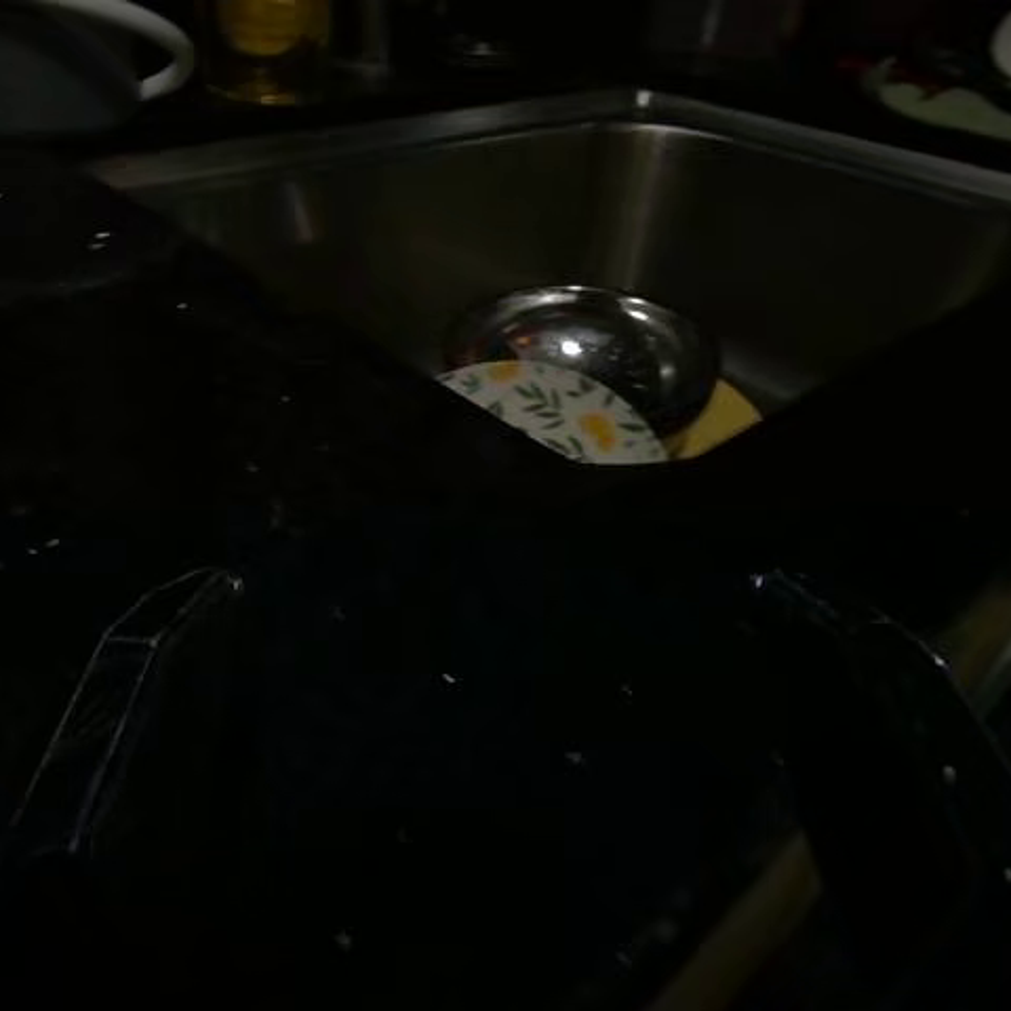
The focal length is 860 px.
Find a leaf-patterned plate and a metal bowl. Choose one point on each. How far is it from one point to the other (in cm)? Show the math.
Leaf-patterned plate: pixel (563, 409), depth: about 47.1 cm
Metal bowl: pixel (628, 342), depth: about 55.3 cm
Gap in the image plane: about 7.4 cm
Depth gap = 55.3 - 47.1 = 8.2 cm
Straight-line distance = sqrt(gap in the image plane^2 + depth gap^2) = sqrt(7.4^2 + 8.2^2) = 11.0 cm
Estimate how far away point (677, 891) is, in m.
0.103
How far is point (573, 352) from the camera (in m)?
0.552
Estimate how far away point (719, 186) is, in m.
0.650
